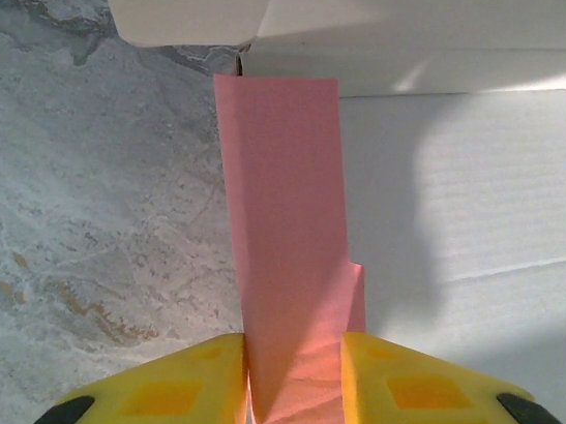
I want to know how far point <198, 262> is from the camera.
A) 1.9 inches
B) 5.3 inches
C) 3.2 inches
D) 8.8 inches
B)
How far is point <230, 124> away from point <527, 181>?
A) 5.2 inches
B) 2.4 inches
A)
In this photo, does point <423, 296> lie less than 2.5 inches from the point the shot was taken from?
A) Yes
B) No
B)
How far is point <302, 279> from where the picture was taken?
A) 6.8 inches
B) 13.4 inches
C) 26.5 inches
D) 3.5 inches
D)
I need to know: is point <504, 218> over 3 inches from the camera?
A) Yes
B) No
A)
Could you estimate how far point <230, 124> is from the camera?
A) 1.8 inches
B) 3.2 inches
B)
